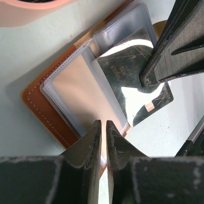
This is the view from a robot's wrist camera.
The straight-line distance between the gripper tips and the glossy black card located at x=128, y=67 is 5 cm.
